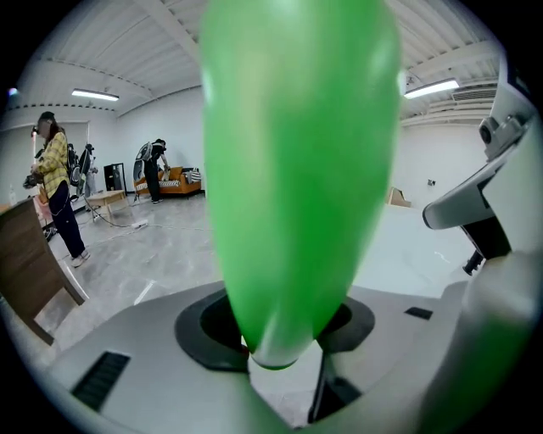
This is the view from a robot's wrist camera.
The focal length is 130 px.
How far apart, point to point, are the spot at 157,250 and the spot at 204,191 (cm)? A rough figure will do.
Around 215 cm.
What distance separates the spot at 204,191 from the camera (cm)? A rough figure will do.
Around 280 cm.
Okay, how far behind the spot at 182,269 does the spot at 178,128 sit (cm)? A rough figure will do.
Around 151 cm.
i need the depth for the spot at 187,113
Measure in cm. A rough figure will do.
Around 220 cm.
